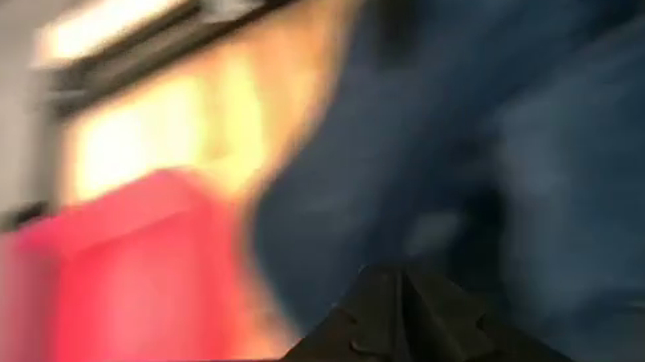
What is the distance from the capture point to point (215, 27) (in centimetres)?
51.8

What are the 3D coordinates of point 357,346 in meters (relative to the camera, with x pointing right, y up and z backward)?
(0.005, -0.024, -0.061)

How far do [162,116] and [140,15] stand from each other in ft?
0.52

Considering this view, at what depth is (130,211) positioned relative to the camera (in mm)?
460

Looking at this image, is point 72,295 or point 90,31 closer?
point 72,295

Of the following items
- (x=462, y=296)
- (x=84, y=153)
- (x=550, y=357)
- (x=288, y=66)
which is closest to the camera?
(x=550, y=357)

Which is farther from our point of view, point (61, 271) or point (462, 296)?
point (61, 271)

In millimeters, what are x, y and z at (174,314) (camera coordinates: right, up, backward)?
(-144, -132, -431)

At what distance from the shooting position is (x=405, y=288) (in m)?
0.09

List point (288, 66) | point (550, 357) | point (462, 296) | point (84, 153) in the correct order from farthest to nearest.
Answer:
point (84, 153) > point (288, 66) > point (462, 296) > point (550, 357)

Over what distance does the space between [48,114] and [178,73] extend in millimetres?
214

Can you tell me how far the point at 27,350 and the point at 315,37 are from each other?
1.451 ft

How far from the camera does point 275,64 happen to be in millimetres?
472

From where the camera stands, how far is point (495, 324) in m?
0.07

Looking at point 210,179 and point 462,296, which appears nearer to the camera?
point 462,296

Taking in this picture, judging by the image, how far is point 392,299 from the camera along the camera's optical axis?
0.08 m

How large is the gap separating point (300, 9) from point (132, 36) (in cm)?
24.1

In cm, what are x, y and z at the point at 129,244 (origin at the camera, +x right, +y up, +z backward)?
(-20.9, -7.0, -48.6)

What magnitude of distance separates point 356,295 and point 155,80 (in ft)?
1.76

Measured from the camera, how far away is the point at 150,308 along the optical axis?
1.464ft

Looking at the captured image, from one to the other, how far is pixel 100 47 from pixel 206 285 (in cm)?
37.9

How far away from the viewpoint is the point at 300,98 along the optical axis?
0.44 m

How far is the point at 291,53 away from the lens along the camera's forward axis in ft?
1.53
